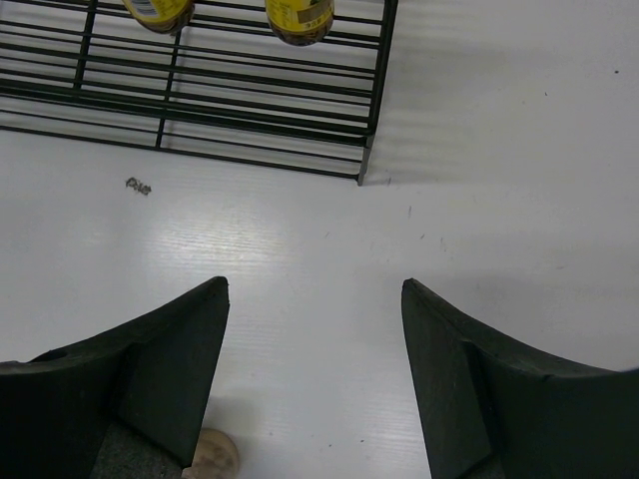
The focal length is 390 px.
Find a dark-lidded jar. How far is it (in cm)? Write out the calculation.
Location: (301, 22)
Opposite edges: (269, 22), (331, 22)
Apparent size = 331 - 269 = 62 px
Actual size ≈ 4.0 cm
Distance = focal length · actual size / apparent size = 390 · 4.0 / 62 = 25.2 cm
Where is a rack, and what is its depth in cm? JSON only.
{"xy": [218, 90], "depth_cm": 41.0}
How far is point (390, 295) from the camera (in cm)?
39.7
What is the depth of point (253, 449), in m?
0.396
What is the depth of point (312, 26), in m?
0.244
